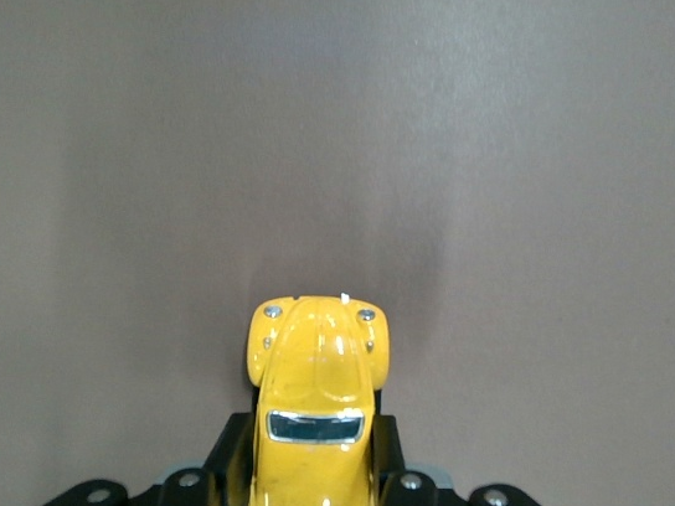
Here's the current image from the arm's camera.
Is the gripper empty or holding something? It looks to be holding a yellow toy car between its black fingers.
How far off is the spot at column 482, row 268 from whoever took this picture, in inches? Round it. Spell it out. seven inches
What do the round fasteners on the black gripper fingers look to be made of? shiny metal
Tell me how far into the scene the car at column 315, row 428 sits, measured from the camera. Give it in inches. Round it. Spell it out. six inches
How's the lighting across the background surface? uneven, soft shadows and a faint glare
